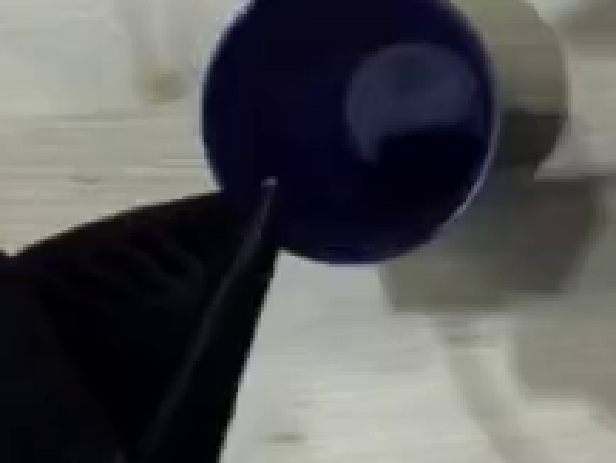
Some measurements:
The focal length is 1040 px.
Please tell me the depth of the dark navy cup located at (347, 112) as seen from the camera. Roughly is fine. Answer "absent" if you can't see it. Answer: About 14 inches
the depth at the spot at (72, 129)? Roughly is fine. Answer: About 15 inches
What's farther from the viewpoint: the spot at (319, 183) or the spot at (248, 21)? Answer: The spot at (319, 183)
